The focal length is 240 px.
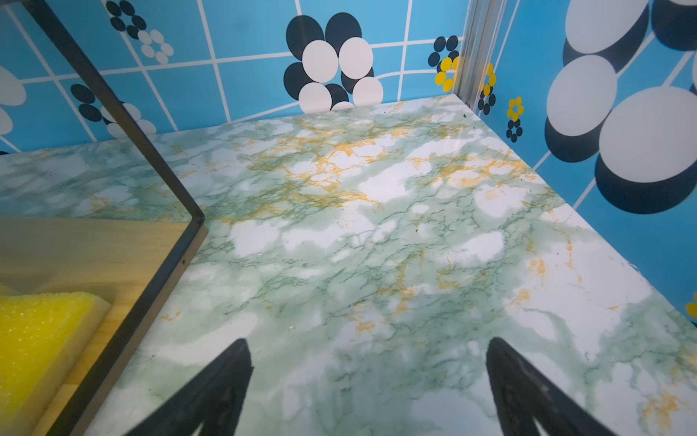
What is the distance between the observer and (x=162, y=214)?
0.823ft

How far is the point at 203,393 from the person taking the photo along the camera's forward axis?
0.072m

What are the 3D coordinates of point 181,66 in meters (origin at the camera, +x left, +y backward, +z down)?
(0.270, -0.350, -0.197)

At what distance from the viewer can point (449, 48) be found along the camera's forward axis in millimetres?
406

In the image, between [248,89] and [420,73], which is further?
[420,73]

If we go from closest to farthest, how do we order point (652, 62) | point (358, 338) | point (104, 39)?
point (358, 338) < point (652, 62) < point (104, 39)

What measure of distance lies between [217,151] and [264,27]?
0.583 feet

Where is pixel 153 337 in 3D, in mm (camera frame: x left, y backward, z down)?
(153, -172, 83)

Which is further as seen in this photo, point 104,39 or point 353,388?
point 104,39

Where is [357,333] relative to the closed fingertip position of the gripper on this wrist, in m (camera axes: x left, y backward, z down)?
(0.006, -0.075, 0.029)

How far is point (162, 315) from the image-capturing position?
182 mm

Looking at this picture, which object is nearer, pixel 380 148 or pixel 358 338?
pixel 358 338

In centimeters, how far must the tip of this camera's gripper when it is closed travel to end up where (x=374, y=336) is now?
8.0

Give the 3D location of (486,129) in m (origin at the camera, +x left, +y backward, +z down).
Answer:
(-0.164, -0.340, -0.109)

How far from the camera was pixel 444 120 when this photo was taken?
0.359m

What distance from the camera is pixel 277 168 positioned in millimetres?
295

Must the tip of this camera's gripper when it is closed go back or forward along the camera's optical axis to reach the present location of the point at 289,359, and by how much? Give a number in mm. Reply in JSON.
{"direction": "forward", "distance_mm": 66}

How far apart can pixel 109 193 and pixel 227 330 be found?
238 mm

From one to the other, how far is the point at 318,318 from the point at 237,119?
36.8cm

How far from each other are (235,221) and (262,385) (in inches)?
5.70

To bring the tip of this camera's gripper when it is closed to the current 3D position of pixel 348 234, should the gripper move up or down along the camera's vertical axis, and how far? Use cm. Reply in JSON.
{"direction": "up", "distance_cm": 3.1}

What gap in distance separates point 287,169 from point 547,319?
28.0cm

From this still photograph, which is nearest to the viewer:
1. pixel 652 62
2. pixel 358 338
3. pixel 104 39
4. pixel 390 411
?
pixel 390 411

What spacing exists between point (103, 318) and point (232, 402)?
161 mm

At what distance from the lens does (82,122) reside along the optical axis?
368 millimetres

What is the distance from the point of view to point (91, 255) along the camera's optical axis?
20.6cm

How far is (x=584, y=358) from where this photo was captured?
0.156 metres
